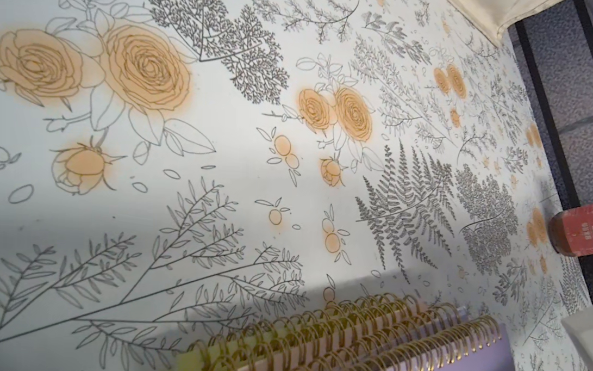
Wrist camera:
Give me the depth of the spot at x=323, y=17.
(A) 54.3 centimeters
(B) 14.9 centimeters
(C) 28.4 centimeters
C
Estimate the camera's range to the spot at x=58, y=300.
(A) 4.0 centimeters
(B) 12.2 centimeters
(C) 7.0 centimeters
B
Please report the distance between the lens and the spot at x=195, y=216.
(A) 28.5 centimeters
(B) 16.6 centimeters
B
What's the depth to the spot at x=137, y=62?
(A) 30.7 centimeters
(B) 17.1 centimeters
B
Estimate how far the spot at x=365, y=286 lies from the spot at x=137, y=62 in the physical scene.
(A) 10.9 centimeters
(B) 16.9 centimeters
B
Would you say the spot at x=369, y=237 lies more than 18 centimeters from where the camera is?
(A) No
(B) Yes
B
